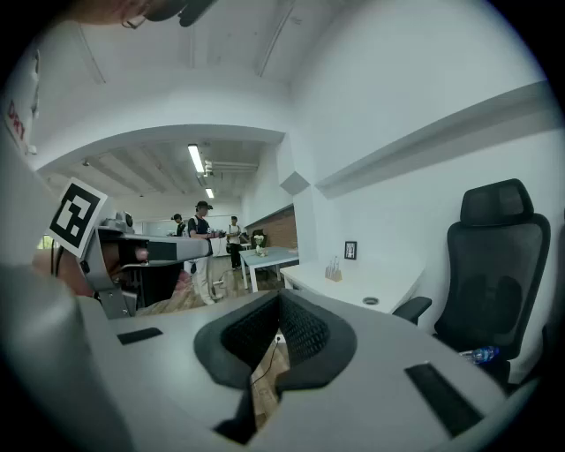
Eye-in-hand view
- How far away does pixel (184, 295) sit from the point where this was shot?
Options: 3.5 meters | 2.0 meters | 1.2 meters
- 2.0 meters
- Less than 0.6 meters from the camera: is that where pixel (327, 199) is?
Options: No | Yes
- No
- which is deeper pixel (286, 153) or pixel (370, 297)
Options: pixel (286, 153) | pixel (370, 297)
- pixel (286, 153)
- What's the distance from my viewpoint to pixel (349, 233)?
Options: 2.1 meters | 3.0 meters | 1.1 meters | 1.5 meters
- 1.1 meters
